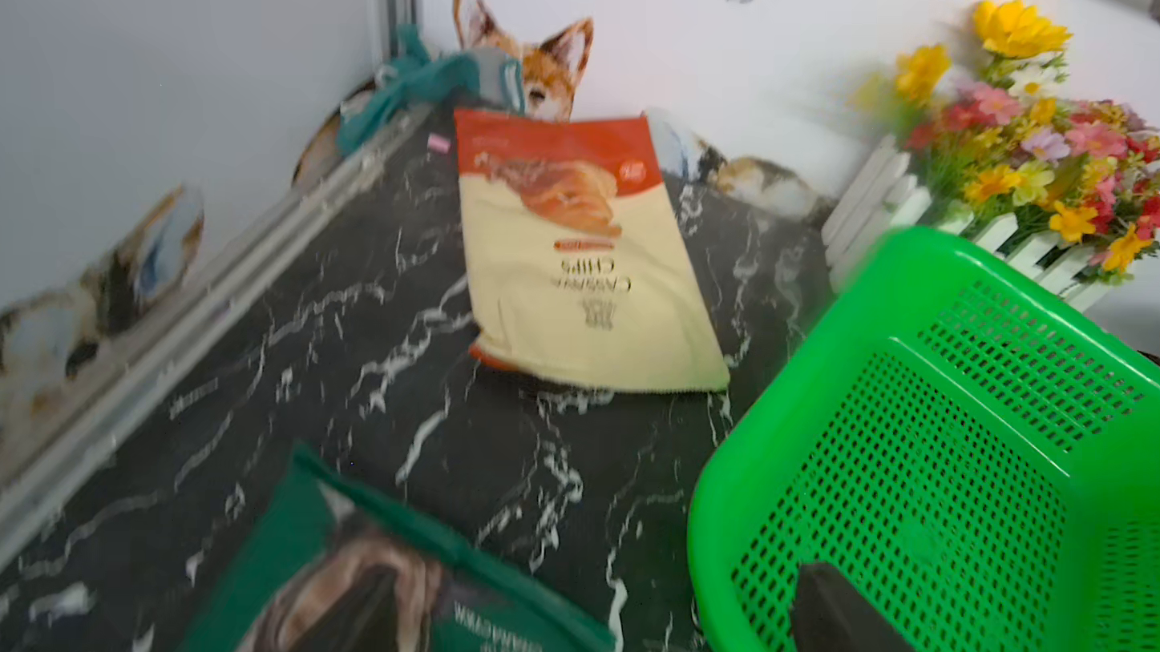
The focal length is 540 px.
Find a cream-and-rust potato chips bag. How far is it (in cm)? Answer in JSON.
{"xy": [585, 294], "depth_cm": 41.8}
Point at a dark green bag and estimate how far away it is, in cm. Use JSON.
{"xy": [500, 651], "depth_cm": 26.1}
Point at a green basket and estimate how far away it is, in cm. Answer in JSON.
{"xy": [965, 451], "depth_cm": 42.0}
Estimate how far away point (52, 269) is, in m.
0.311
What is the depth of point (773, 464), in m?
0.349
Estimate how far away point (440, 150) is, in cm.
50.7
